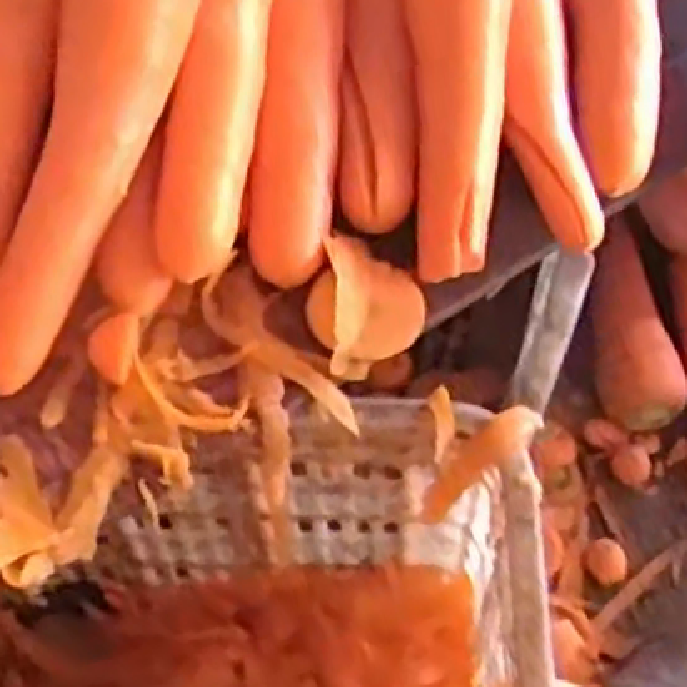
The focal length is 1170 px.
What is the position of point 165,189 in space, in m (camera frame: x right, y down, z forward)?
(-0.078, -0.068, 0.515)

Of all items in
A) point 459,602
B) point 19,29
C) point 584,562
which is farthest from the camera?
point 584,562

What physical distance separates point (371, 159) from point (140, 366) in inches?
5.63

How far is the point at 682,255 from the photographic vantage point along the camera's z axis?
914 millimetres

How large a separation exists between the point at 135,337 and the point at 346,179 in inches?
4.82

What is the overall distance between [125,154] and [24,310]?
8.0 cm

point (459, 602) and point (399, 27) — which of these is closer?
point (399, 27)

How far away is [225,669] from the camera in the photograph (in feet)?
2.315

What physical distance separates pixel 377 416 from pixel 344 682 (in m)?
0.195

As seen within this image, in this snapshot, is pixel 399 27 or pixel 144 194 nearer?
pixel 144 194

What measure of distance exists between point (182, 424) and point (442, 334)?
449 millimetres

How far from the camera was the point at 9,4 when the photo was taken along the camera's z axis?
50.0 centimetres

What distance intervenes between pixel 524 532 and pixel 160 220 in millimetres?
215

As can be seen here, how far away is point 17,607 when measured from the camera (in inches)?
31.15

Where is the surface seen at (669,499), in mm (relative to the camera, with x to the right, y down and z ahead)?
(242, 115, 867)

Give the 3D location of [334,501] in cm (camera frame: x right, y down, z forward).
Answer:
(-0.5, 8.6, 64.9)

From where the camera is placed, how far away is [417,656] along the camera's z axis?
68.1cm

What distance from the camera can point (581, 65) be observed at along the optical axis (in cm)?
58.9

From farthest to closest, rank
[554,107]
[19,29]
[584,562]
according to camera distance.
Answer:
[584,562], [554,107], [19,29]

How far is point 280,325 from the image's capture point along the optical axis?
53.9 centimetres

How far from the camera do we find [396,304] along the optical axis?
52.8 cm

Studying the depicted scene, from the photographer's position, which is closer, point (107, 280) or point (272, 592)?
point (107, 280)

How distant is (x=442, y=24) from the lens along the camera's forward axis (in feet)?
1.821
